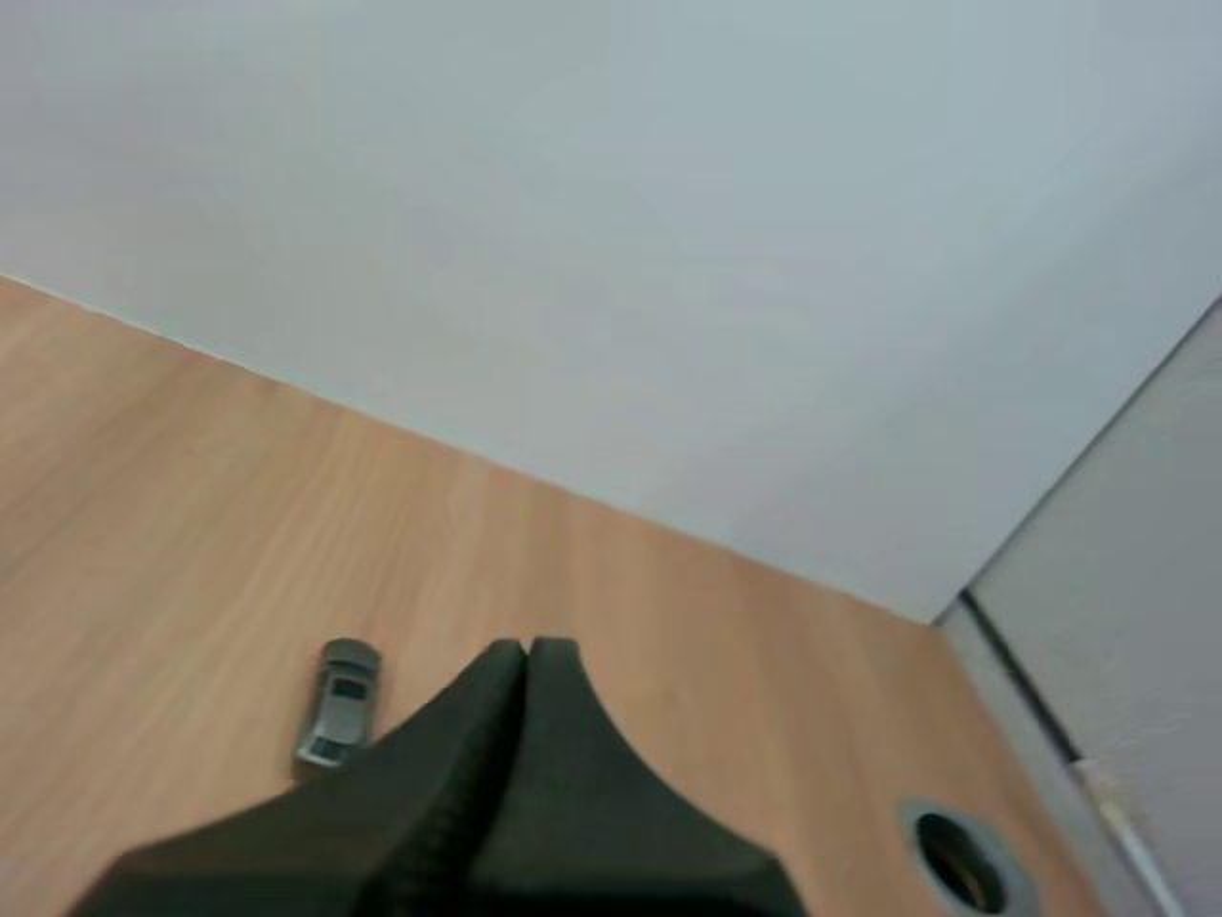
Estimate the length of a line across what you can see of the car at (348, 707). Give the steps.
Physical size ≈ 2.5 cm
Edges: (311, 698), (374, 714)
Apparent size = sqrt((374 - 311)^2 + (714 - 698)^2) = 65 px
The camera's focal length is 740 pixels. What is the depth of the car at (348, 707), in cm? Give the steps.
Distance = focal length * physical size / apparent size = 740 * 2.5 / 65 = 28.5 cm
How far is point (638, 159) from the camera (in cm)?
41.5
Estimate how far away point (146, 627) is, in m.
0.300
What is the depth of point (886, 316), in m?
0.467
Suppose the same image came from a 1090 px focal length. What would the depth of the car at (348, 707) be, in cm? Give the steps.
Distance = focal length * physical size / apparent size = 1090 * 2.5 / 65 = 41.9 cm
